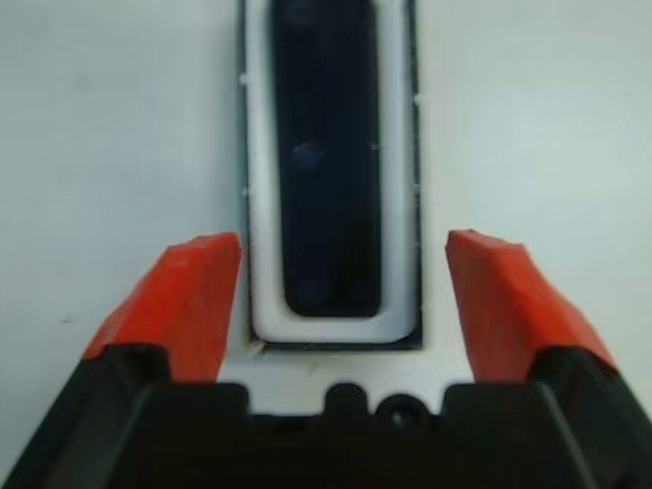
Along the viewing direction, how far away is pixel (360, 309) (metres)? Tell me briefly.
About 0.113 m.
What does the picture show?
A gripper's two red-tipped fingers are open in front of a light-framed, dark-centered rectangular object on a pale surface.
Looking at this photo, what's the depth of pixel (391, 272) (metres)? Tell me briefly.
0.114 m or so.
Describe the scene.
A black gripper with two red-tipped fingers reaches in from the bottom of the view. Between and beyond the fingers is a pale, rounded rectangular frame around a dark center, with a dark outer edge. The surface around it is plain and whitish.
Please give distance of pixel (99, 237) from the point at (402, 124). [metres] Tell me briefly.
The distance is about 0.096 m.
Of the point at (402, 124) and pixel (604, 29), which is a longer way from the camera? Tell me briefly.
Pixel (604, 29) is further away.
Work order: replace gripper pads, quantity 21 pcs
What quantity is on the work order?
The work order lists 21 pcs.
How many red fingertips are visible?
Two.
